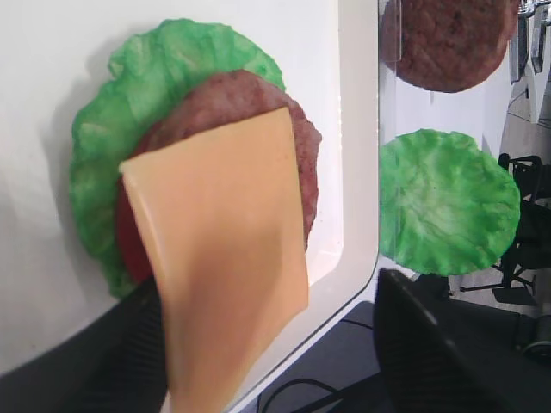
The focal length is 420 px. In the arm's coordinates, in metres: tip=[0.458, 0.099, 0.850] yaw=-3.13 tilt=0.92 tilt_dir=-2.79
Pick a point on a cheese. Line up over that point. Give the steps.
Cheese: at (215, 197)
Where the gripper would land: (242, 275)
Error right in the picture ≈ -0.012 m
Error up in the picture ≈ 0.026 m
Picture right, in the arm's axes = (cos(yaw), sin(yaw)) = (cos(-3.13), sin(-3.13)) = (-1.000, -0.012)
Picture up, in the arm's axes = (-sin(yaw), cos(yaw)) = (0.012, -1.000)
Move = error right * picture right + error up * picture up = -0.012 * (-1.000, -0.012) + 0.026 * (0.012, -1.000) = (0.012, -0.026) m
New position = tip + move = (0.458, 0.099) + (0.012, -0.026) = (0.470, 0.073) m
Distance to move = sqrt(0.012^2 + (-0.026)^2) = 0.029 m
Lined up before moving (within 0.02 m)? 0.029 >= 0.02, so no
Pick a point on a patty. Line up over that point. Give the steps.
Patty: at (454, 39)
Where the gripper would land: (242, 275)
Error right in the picture ≈ 0.215 m
Error up in the picture ≈ 0.111 m
Picture right, in the arm's axes = (cos(yaw), sin(yaw)) = (cos(-3.13), sin(-3.13)) = (-1.000, -0.012)
Picture up, in the arm's axes = (-sin(yaw), cos(yaw)) = (0.012, -1.000)
Move = error right * picture right + error up * picture up = 0.215 * (-1.000, -0.012) + 0.111 * (0.012, -1.000) = (-0.214, -0.114) m
New position = tip + move = (0.458, 0.099) + (-0.214, -0.114) = (0.244, -0.015) m
Distance to move = sqrt((-0.214)^2 + (-0.114)^2) = 0.242 m
Lined up before moving (within 0.02 m)? 0.242 >= 0.02, so no
